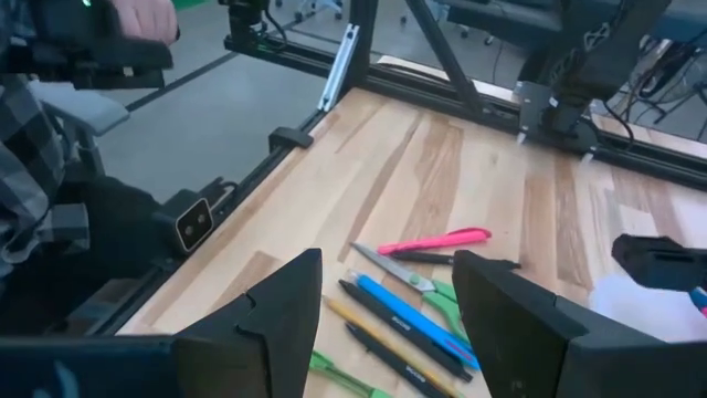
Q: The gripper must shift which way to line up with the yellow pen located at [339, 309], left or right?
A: left
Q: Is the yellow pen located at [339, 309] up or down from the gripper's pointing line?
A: down
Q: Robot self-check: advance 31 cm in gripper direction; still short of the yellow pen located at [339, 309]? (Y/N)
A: N
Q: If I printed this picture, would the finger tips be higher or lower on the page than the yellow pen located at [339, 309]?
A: higher
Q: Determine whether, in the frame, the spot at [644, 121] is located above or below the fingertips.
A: above
